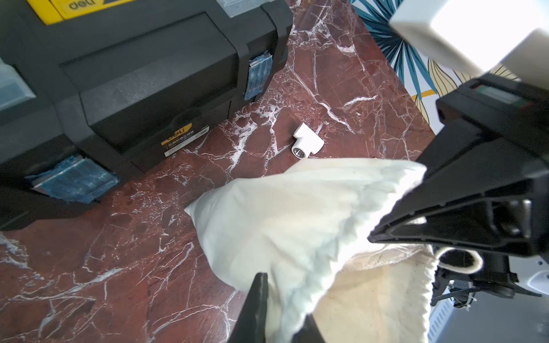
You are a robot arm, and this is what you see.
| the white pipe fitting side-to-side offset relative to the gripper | Right by 0.073 metres. |
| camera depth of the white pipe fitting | 0.396 metres. |
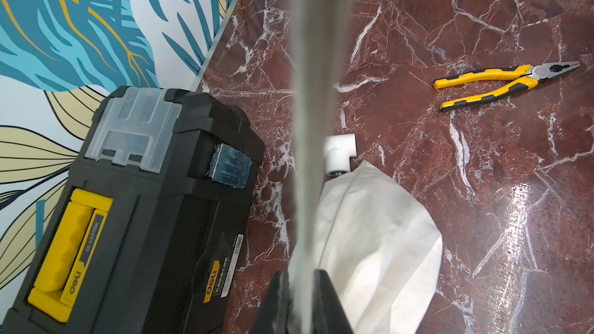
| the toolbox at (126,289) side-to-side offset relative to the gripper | Left by 0.173 metres. |
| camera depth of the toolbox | 0.237 metres. |
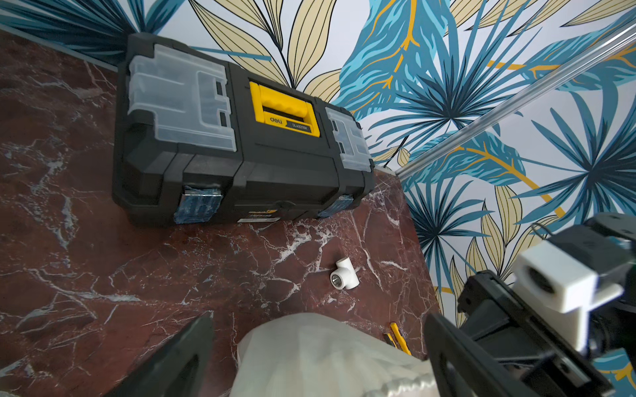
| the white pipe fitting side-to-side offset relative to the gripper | Right by 0.056 metres. |
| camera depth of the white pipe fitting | 0.487 metres. |
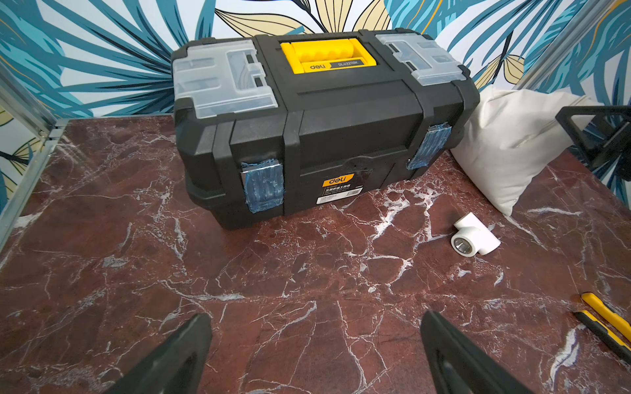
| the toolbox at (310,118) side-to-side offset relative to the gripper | Left by 0.006 metres. |
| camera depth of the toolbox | 0.238 metres. |
